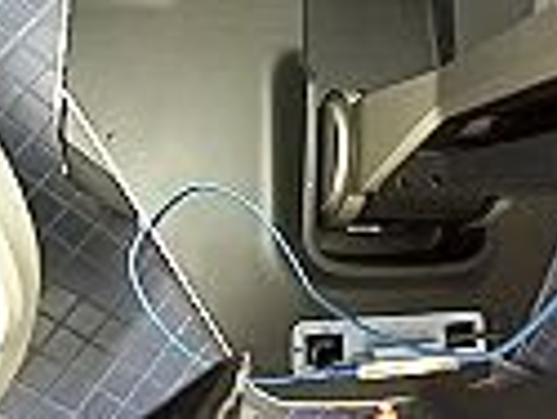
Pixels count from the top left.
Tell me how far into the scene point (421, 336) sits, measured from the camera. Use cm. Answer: 41.6 cm
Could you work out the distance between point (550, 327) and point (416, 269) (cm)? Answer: 74.8 cm
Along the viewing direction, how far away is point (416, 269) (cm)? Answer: 40.2 cm
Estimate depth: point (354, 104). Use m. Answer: 0.326 m
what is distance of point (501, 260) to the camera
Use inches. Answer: 17.9 in
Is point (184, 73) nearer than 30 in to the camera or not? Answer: yes
